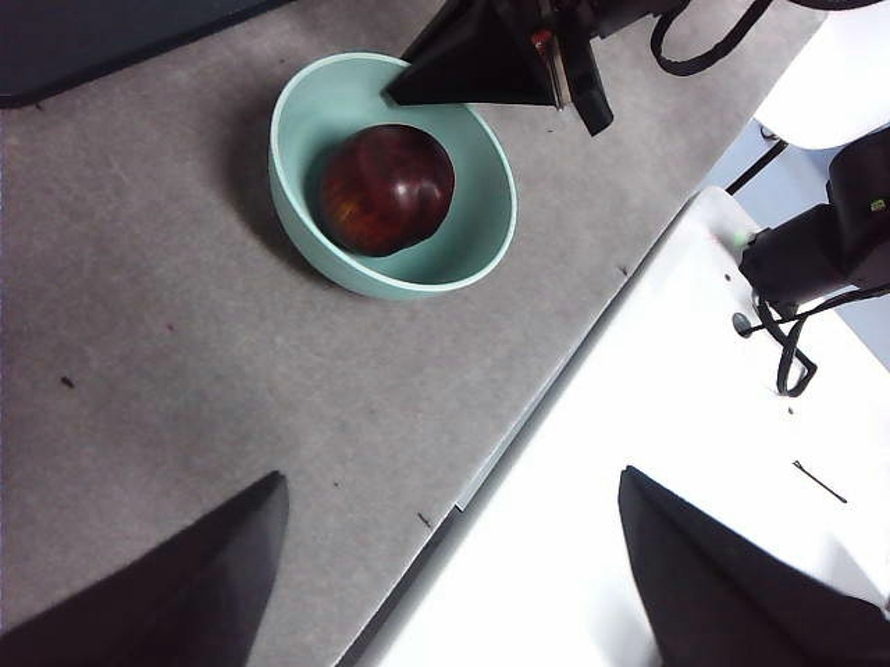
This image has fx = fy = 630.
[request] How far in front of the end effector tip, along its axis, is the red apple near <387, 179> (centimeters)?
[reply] 17.8 centimeters
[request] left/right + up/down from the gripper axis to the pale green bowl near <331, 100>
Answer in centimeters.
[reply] 6.0 centimeters left, then 7.0 centimeters up
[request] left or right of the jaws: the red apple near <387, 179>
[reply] Left
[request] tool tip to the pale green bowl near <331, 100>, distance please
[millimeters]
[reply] 236 millimeters
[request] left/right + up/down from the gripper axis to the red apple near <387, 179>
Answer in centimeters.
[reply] 3.1 centimeters left, then 3.8 centimeters up
